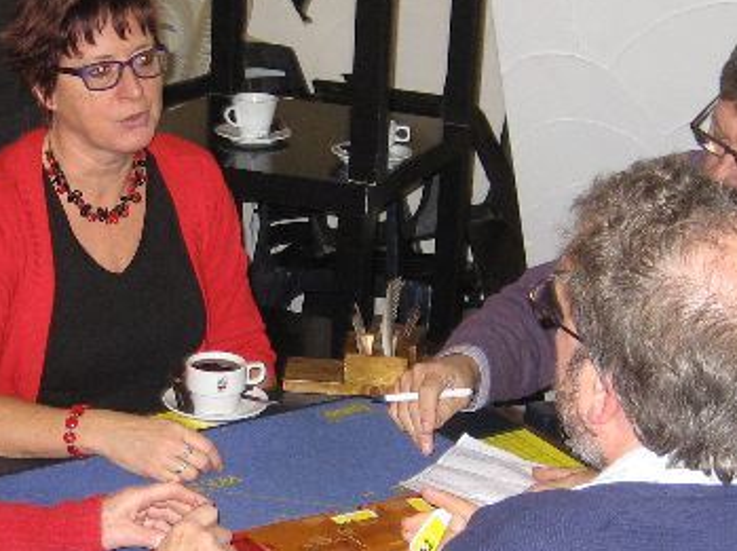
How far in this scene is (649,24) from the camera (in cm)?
257

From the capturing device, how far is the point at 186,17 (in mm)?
4029

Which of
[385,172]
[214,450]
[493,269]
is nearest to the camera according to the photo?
[214,450]

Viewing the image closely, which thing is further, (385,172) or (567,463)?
(385,172)

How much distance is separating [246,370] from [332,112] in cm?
132

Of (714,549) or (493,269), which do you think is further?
(493,269)

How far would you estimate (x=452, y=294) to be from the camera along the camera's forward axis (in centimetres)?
315

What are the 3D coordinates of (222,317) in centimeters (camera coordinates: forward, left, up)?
(230, 25, -7)

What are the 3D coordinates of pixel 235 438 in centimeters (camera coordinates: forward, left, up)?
(178, 18, -22)

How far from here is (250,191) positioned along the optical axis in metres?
2.60

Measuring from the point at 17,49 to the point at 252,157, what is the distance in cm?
67

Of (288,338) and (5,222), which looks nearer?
(5,222)

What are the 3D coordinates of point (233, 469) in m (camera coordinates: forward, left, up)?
(1.69, 0.17, -0.25)

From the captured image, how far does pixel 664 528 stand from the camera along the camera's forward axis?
1.02 meters

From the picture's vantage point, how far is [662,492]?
1058 mm

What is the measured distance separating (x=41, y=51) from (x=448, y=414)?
0.86 m

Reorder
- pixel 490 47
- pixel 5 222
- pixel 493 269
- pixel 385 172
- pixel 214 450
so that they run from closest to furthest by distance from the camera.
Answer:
pixel 214 450 → pixel 5 222 → pixel 385 172 → pixel 493 269 → pixel 490 47

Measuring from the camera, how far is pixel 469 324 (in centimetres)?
215

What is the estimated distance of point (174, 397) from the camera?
189 centimetres

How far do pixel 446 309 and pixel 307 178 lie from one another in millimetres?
684

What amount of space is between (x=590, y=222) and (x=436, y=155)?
65.3 inches

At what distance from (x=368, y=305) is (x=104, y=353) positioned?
0.64m

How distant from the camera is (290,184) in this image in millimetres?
2587
